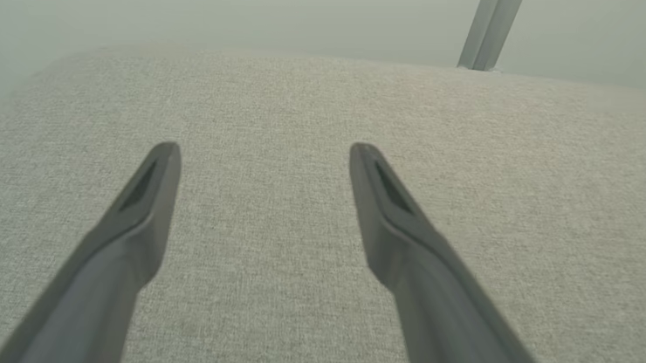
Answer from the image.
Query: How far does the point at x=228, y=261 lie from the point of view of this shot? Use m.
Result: 0.227 m
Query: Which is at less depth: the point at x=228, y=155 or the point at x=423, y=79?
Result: the point at x=228, y=155
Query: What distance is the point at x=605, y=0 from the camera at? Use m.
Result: 0.742 m
